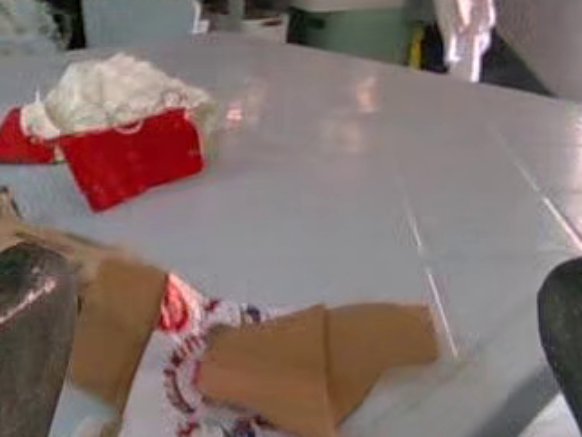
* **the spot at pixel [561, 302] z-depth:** 3.9 in
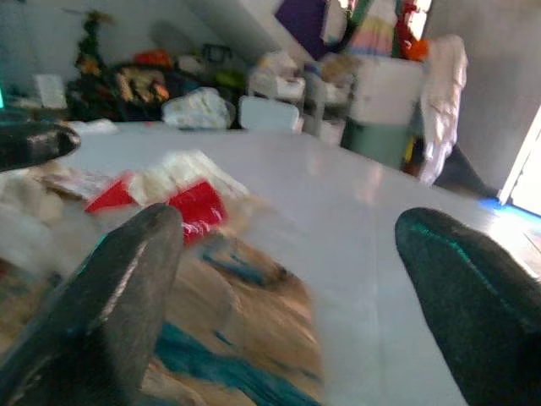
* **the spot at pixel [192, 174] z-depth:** 15.7 in
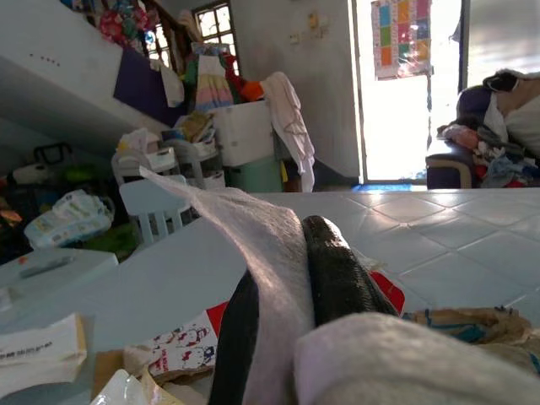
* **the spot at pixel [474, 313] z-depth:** 11.9 in
